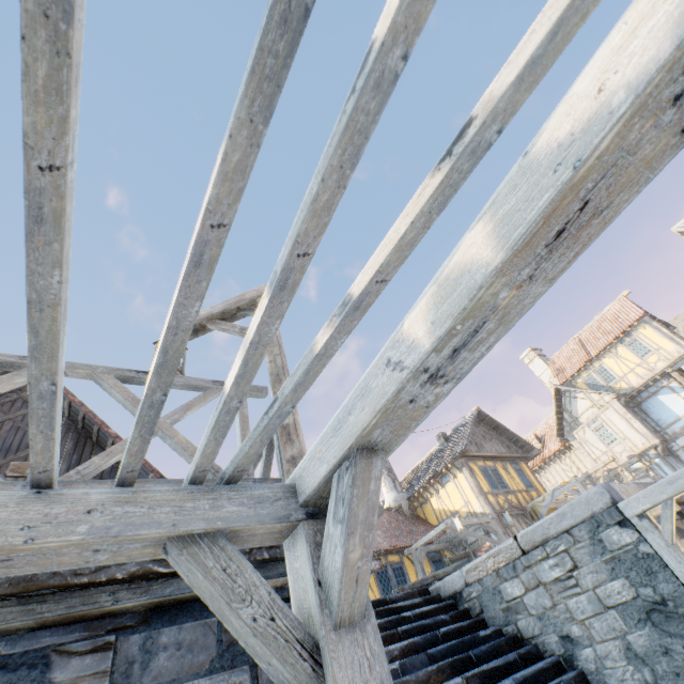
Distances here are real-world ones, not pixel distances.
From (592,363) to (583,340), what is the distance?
271 cm

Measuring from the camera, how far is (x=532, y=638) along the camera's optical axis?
17.1 feet

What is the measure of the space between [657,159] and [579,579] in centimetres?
608

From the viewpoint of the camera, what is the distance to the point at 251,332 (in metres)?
1.08

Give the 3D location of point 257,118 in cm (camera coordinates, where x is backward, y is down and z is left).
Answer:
(-69, -45, 17)

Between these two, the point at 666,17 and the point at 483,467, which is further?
the point at 483,467

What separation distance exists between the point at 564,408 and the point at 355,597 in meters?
28.0

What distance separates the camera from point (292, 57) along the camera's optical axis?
64 cm

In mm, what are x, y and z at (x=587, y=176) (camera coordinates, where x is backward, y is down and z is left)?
(-845, -408, -606)

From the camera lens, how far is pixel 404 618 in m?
5.76

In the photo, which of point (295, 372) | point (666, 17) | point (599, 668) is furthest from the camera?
point (599, 668)

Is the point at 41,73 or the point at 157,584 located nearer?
the point at 41,73

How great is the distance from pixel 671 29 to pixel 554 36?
0.23 metres

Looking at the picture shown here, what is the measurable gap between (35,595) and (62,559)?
68 centimetres

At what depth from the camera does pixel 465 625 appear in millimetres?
5633

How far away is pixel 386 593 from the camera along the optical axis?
1423 centimetres

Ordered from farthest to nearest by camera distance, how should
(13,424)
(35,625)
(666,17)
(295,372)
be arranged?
(13,424) → (35,625) → (295,372) → (666,17)

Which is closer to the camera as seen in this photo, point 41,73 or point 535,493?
point 41,73

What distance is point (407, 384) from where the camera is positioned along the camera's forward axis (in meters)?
1.23

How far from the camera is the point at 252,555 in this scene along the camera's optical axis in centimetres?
212

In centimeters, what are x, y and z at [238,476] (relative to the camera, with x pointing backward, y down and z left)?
(-159, 62, 48)

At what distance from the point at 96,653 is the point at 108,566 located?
1.17 ft

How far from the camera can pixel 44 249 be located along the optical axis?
2.45 ft
